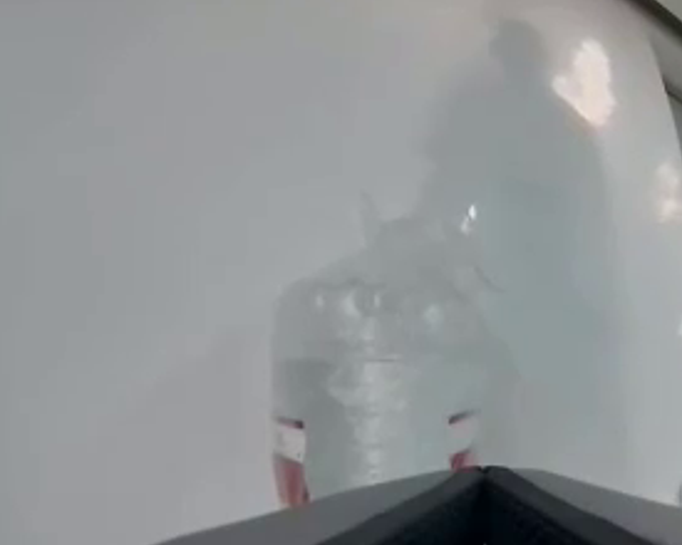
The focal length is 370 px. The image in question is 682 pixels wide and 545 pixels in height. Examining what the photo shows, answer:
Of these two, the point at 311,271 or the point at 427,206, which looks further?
the point at 427,206

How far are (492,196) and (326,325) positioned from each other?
51.0 cm

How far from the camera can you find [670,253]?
32.03 inches

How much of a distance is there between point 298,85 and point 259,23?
0.575 ft

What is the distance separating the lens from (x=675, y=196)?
0.877m

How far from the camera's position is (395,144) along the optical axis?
0.711 m

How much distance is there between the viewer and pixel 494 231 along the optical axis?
2.320ft

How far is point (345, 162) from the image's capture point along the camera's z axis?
683mm

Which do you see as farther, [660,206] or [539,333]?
[660,206]

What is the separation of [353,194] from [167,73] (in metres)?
0.411

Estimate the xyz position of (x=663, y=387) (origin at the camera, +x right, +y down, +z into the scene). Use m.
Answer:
(0.816, 0.311, 0.701)

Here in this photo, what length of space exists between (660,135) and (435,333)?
124.5 centimetres

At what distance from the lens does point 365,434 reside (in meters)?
0.348

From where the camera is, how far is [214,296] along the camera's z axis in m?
0.595

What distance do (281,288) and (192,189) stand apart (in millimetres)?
217

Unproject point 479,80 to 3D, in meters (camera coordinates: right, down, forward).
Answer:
(0.300, -0.465, 0.794)

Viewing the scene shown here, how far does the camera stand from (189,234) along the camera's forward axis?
61.0 cm

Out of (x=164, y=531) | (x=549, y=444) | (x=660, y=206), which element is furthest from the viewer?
(x=660, y=206)

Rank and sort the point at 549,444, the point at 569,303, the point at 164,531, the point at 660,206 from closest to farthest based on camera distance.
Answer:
the point at 164,531
the point at 549,444
the point at 569,303
the point at 660,206

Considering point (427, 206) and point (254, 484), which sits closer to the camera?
point (254, 484)

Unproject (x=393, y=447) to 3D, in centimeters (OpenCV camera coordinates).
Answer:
(4.3, 17.0, 34.4)

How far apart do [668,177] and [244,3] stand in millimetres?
1295

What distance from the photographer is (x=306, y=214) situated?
648 millimetres
